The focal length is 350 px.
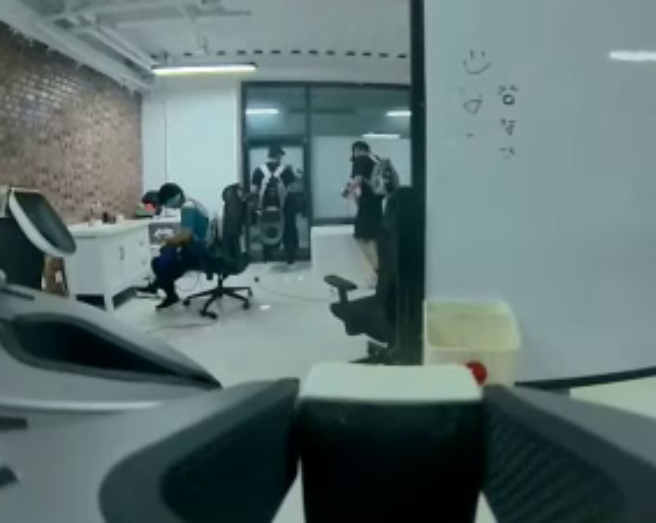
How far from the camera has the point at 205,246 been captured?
118.47 inches

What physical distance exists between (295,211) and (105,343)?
3.690 m

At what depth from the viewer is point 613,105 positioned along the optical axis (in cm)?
37.0

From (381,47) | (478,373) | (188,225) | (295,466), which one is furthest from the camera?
(381,47)

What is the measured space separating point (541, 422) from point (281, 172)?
3.809 m

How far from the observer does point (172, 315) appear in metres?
3.031

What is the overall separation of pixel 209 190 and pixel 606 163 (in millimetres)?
3942

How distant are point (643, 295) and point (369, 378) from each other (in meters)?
0.573

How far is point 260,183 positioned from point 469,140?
11.394 ft

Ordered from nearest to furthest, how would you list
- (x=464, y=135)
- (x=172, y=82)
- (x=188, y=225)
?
(x=464, y=135)
(x=188, y=225)
(x=172, y=82)

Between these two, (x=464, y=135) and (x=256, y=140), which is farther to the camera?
(x=256, y=140)

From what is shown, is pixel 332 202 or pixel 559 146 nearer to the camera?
pixel 559 146

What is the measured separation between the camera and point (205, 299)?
338.7cm

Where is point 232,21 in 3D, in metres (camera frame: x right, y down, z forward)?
(-0.936, -2.098, 2.708)

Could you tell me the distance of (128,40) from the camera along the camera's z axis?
3.056 metres

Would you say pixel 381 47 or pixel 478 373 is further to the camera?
pixel 381 47

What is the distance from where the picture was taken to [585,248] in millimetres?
427

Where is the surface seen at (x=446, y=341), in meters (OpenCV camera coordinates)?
(0.155, 0.111, 0.451)

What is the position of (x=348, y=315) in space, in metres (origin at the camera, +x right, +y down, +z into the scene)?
(0.101, 0.275, 1.772)

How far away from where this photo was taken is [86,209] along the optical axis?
10.682 feet

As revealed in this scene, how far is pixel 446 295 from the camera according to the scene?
48.8 centimetres

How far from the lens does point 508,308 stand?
0.441 m

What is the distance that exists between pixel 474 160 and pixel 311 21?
3.082 meters
